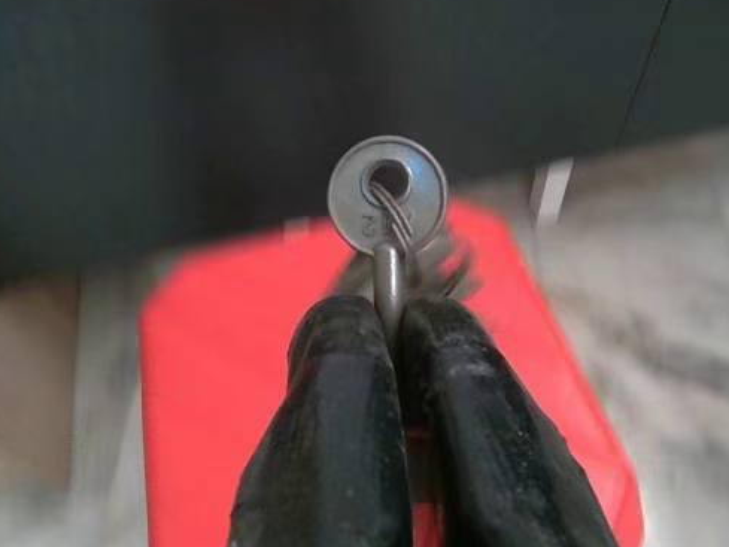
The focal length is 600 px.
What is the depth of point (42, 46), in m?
0.49
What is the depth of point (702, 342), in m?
0.87
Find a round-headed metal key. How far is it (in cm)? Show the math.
Pixel: (398, 164)
Endpoints: (329, 201), (446, 186)
Span in pixels = √((446 − 329)² + (201 − 186)²) = 118 px
Real span ≈ 2.2 cm
Depth = focal length × real span / span in pixels = 600 × 2.2 / 118 = 11.2 cm
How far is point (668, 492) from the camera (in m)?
0.75
